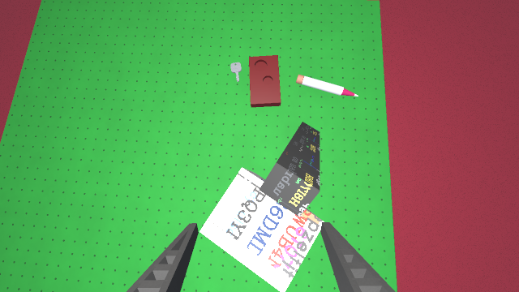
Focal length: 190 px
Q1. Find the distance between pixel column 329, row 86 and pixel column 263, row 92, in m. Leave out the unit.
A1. 0.138

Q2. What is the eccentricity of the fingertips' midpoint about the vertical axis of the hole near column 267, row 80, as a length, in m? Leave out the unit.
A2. 0.233

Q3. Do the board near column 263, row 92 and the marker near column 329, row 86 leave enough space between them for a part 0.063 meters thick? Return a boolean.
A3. False

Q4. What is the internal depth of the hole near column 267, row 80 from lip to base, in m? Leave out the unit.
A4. 0.007

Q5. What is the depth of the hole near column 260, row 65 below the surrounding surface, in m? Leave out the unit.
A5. 0.006

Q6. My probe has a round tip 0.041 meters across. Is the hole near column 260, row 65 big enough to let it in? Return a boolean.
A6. False

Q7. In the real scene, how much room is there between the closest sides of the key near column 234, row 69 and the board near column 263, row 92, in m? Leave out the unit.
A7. 0.019

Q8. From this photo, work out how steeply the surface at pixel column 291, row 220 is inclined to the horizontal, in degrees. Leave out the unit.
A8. 0

